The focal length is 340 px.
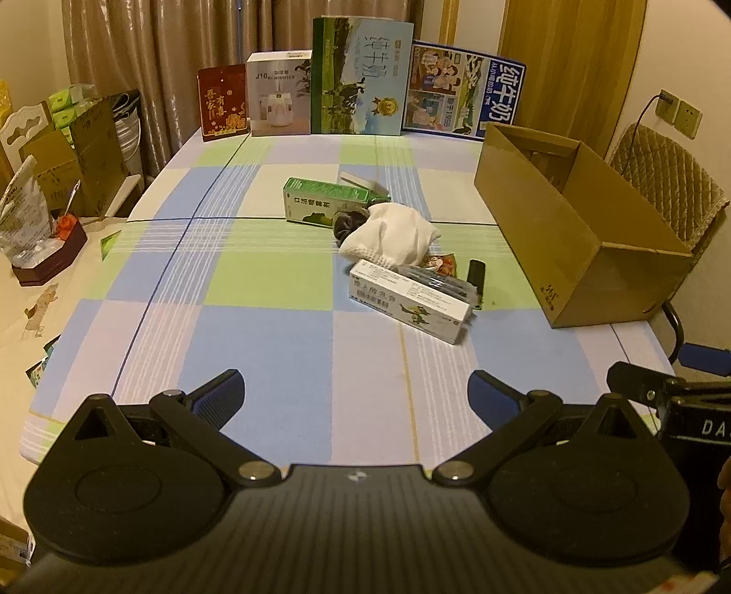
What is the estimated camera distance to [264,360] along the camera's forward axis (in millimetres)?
316

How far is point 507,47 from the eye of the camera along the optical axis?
64.1 centimetres

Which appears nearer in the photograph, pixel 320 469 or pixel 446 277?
pixel 320 469

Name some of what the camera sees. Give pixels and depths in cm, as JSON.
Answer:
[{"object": "checked tablecloth", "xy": [273, 338], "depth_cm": 33.5}, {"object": "green box", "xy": [325, 201], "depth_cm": 43.5}, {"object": "white medicine box", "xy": [408, 301], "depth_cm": 33.5}, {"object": "white sock", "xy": [392, 235], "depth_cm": 38.0}]

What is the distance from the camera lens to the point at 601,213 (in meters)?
0.478

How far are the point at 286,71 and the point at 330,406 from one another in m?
0.629

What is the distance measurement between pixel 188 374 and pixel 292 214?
0.862ft

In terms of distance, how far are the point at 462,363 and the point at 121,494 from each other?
1.052 feet

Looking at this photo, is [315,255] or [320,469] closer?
[320,469]

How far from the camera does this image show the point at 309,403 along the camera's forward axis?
11.34 inches

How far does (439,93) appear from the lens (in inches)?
26.34

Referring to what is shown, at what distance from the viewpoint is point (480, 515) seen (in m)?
0.047

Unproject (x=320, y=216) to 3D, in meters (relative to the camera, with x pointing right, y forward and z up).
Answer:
(-0.049, 0.457, 0.099)

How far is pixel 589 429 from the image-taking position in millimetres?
64

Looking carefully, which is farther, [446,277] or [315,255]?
[315,255]

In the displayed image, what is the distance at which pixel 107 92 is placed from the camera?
3.999 feet

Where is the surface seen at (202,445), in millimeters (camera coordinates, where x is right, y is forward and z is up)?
(-35, 66, -35)

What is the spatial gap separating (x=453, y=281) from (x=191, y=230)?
36.5cm
